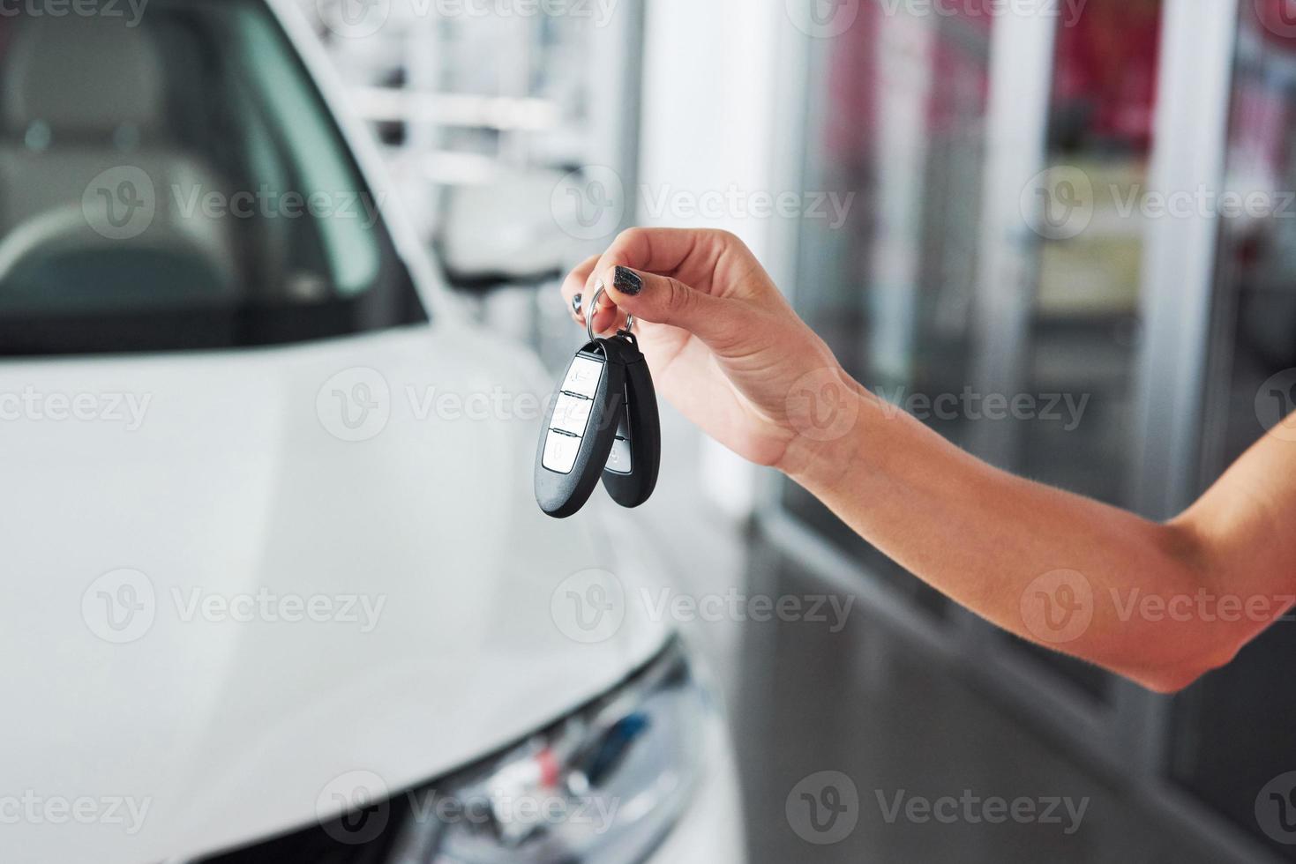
Jaw opening for the car key fob at pixel (580, 428)?
A: 29 millimeters B: 60 millimeters C: 122 millimeters D: 250 millimeters
Answer:
A
What is the length of the car key fob at pixel (580, 428) at its widest or tallest, whichever is longer?
A: 74 millimeters B: 313 millimeters C: 152 millimeters D: 644 millimeters
Answer:
A
